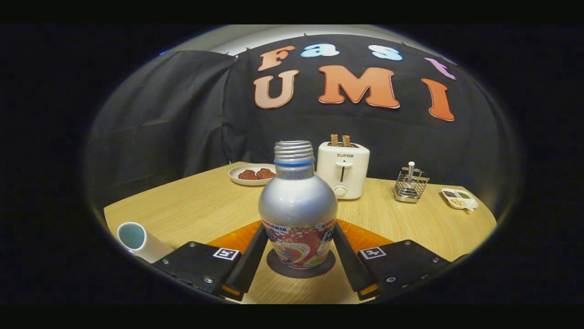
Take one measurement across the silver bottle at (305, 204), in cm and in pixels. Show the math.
Physical size ≈ 6.0 cm
Edge pixels: (258, 204), (336, 204)
Apparent size = 336 − 258 = 78 px
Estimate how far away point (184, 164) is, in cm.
66.8
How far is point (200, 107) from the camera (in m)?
0.670
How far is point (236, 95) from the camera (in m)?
0.780
